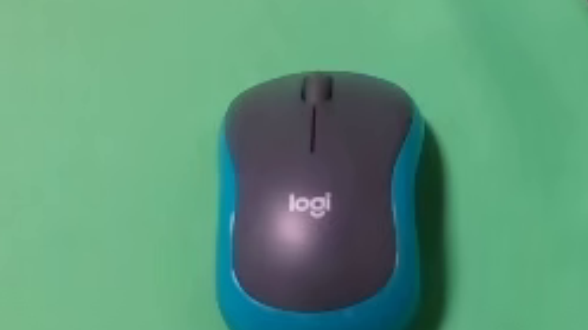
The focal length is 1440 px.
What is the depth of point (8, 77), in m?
0.450
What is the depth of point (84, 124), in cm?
44.0
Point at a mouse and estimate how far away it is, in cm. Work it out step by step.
Pixel: (318, 243)
Edges: (219, 216), (416, 219)
Size in the image = √((416 − 219)² + (219 − 216)²) = 197 px
Physical size ≈ 5.3 cm
Depth = focal length × physical size / size in the image = 1440 × 5.3 / 197 = 38.7 cm
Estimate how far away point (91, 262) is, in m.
0.413
